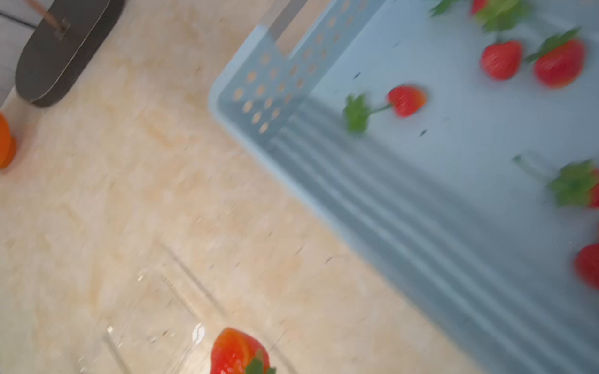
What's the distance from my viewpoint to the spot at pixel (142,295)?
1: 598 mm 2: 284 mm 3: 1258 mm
2: 284 mm
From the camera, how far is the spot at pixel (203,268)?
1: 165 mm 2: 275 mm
2: 275 mm
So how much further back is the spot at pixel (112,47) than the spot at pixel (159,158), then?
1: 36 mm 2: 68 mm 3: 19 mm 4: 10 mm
2: 68 mm
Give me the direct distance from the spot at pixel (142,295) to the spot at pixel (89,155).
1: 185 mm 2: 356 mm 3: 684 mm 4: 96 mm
1: 185 mm
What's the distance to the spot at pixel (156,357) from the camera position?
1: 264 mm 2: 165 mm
1: 264 mm
